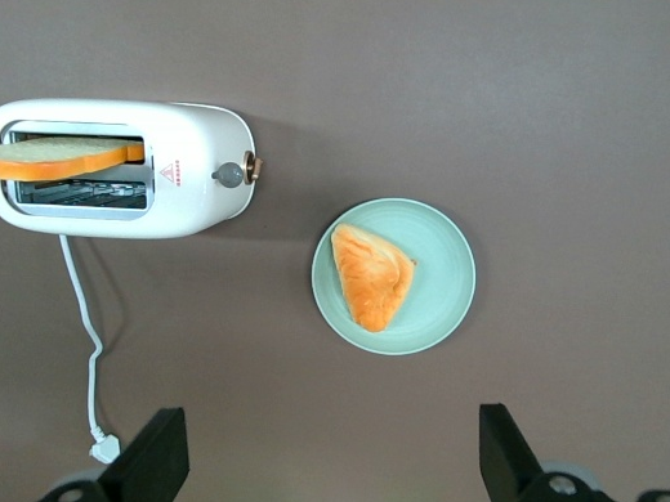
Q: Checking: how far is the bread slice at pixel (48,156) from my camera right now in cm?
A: 42.4
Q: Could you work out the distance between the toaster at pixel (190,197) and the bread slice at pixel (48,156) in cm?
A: 11.7
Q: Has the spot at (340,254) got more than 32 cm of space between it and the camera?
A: Yes.
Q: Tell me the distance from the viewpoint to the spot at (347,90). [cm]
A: 58.2
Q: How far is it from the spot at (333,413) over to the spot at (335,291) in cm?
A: 17.7
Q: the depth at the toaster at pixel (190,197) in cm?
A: 47.1
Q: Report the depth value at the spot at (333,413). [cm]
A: 68.3
